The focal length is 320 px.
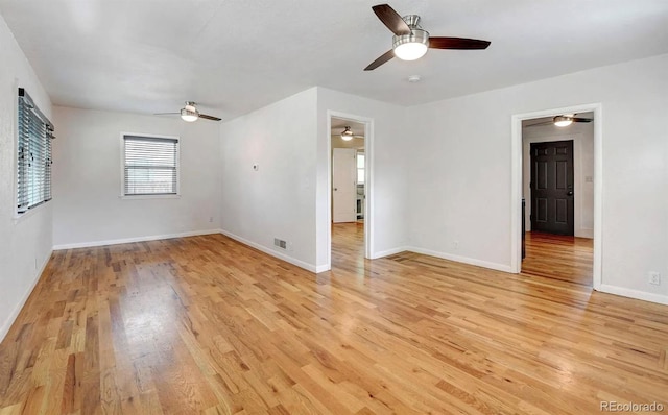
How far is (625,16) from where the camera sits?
2.41 m

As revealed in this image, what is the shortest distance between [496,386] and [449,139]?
3781mm

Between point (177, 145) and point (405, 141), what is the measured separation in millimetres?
4647

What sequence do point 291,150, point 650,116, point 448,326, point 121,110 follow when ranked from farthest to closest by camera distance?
point 121,110 → point 291,150 → point 650,116 → point 448,326

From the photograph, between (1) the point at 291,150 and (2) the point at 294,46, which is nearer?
(2) the point at 294,46

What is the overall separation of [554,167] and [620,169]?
13.6 ft

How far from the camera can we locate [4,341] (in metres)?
2.45

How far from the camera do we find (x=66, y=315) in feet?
9.68

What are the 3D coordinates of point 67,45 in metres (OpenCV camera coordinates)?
(-2.49, -1.52, 3.03)

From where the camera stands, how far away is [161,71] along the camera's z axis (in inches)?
146

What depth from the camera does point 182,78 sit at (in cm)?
397

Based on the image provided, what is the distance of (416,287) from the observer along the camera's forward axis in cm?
374

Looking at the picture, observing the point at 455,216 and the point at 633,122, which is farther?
the point at 455,216

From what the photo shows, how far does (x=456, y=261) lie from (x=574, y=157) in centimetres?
416

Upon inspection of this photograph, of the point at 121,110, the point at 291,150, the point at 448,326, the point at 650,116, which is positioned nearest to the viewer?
the point at 448,326

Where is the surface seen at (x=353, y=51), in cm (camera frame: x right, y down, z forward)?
(18, -149, 309)

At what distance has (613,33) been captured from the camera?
2697mm

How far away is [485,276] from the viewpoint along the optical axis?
163 inches

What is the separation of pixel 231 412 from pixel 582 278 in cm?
426

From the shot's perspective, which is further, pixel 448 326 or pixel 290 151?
pixel 290 151

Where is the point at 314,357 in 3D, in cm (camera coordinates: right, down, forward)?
(-13, 104, 226)

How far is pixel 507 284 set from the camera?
12.6ft

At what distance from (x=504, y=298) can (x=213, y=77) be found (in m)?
4.13
